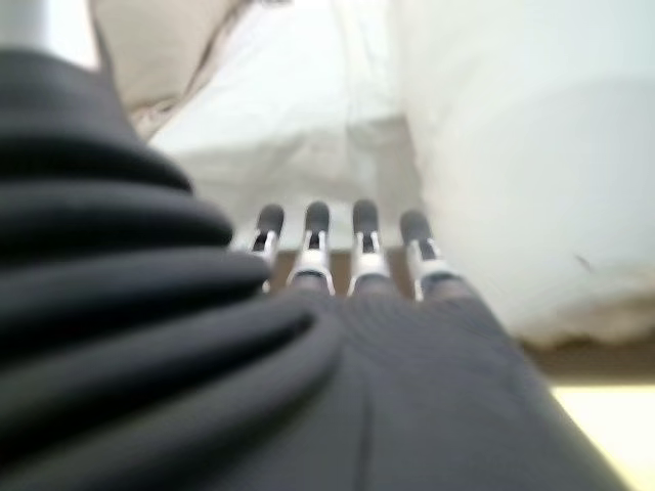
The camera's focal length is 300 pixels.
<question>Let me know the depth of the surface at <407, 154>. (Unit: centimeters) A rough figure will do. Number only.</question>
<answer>28</answer>
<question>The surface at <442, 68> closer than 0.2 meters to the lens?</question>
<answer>no</answer>
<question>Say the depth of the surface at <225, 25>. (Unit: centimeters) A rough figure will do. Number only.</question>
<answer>51</answer>
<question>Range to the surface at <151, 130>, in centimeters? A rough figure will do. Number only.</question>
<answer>33</answer>
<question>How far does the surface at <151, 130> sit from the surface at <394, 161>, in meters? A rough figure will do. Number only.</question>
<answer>0.26</answer>
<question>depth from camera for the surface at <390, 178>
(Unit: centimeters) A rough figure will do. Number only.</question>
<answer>29</answer>
